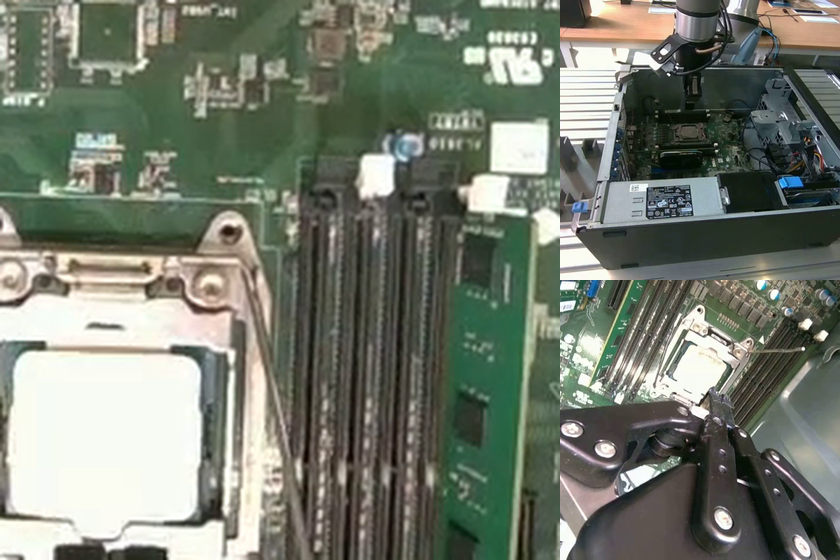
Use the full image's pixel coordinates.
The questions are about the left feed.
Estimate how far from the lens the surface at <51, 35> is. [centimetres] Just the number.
23.6
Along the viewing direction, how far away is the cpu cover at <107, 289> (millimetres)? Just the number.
240
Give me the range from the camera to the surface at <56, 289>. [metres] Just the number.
0.237
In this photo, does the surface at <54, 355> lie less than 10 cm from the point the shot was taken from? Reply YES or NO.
NO
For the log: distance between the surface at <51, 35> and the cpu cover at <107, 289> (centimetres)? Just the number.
6.0
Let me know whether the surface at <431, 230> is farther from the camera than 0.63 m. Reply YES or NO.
NO
